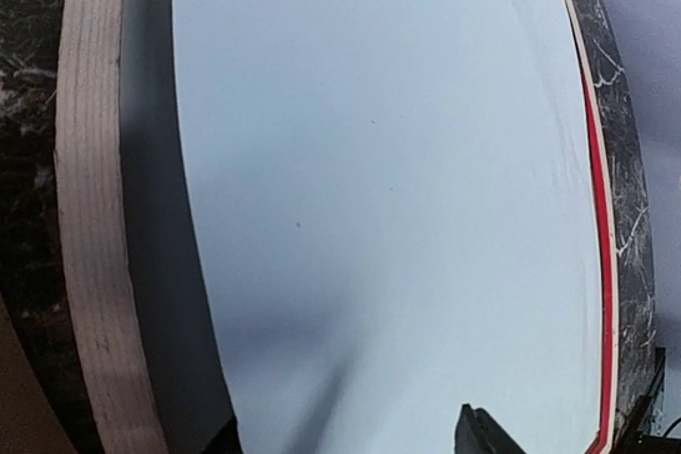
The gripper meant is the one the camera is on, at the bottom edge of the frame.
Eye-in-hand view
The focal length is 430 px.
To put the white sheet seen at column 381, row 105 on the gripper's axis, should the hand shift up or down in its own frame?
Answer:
up
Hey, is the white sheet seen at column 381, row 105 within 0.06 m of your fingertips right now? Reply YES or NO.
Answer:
NO
